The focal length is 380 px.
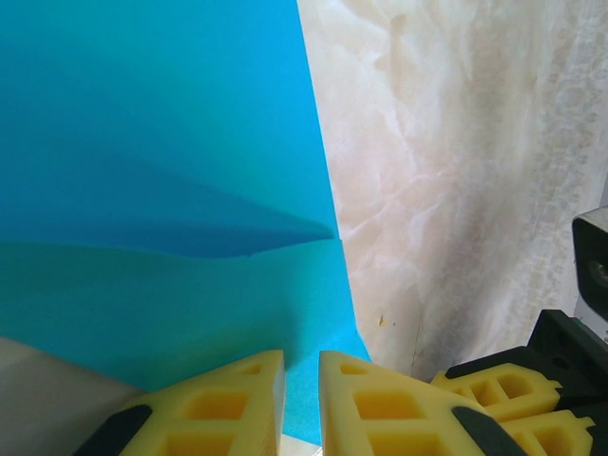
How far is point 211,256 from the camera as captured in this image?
0.075 m

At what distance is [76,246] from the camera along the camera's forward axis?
57 millimetres

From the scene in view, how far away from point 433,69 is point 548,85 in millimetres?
143

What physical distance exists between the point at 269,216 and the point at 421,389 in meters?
0.046

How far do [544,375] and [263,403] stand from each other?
0.112 m

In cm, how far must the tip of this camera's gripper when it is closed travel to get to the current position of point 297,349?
0.6

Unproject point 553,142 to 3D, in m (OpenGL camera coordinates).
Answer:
(0.173, 0.060, -0.250)

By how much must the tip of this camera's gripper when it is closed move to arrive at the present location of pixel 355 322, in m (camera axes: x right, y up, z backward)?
(0.017, 0.005, -0.024)

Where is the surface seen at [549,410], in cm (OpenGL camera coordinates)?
(8.1, -5.8, -11.9)

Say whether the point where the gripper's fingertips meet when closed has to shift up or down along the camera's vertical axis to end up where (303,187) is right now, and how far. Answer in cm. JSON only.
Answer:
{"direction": "up", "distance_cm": 4.5}

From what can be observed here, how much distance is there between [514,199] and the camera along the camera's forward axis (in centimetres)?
21.4

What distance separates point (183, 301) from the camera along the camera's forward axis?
0.072m

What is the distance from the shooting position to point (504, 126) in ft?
0.589

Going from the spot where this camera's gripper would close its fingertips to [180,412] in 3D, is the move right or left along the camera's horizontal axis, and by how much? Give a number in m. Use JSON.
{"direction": "left", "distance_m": 0.021}

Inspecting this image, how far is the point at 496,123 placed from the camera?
0.170m

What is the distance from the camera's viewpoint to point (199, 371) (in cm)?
7.8

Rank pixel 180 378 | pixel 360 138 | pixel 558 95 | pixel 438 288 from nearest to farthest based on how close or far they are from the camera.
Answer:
pixel 180 378, pixel 360 138, pixel 438 288, pixel 558 95

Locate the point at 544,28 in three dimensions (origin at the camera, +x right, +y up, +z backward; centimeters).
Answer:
(12.8, 10.5, -19.2)

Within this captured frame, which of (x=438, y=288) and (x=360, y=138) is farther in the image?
(x=438, y=288)

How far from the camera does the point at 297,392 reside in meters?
0.103

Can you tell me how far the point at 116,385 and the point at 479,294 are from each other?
0.190m

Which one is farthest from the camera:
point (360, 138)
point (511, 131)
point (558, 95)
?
point (558, 95)

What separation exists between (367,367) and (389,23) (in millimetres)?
88

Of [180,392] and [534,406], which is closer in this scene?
[180,392]

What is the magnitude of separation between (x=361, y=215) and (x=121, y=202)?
0.225ft

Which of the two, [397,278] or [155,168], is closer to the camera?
[155,168]

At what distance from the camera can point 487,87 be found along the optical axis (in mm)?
156
